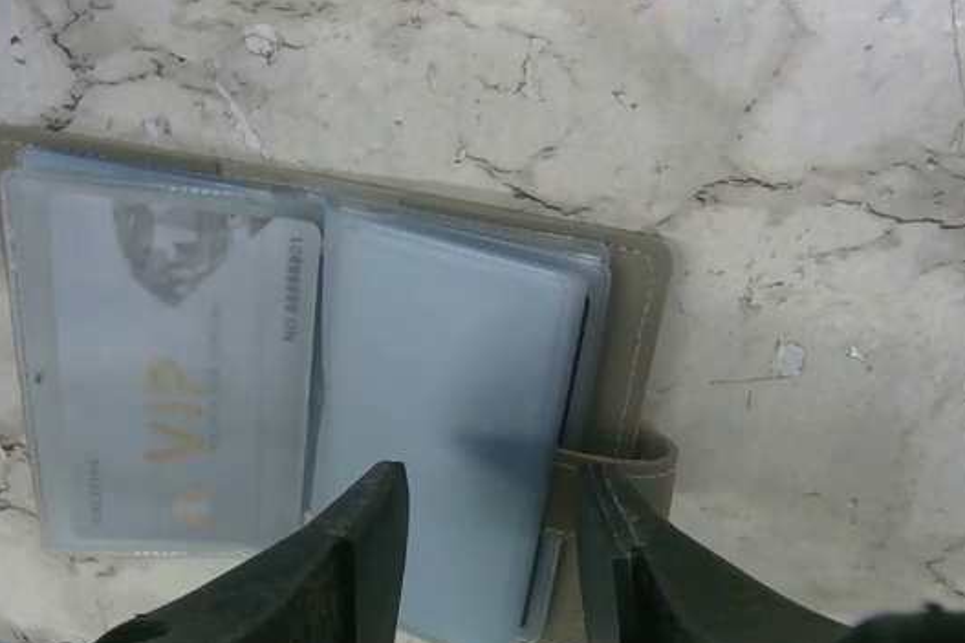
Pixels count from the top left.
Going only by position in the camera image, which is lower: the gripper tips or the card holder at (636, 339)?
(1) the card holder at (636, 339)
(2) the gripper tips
(2)
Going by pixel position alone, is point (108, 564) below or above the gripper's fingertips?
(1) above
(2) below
(2)
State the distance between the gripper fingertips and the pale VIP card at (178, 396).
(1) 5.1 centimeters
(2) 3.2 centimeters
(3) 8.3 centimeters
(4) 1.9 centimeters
(3)
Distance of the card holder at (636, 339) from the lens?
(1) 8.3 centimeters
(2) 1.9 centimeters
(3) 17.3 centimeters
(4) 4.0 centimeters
(3)
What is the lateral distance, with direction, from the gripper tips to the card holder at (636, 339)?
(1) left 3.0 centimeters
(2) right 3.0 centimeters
(2)
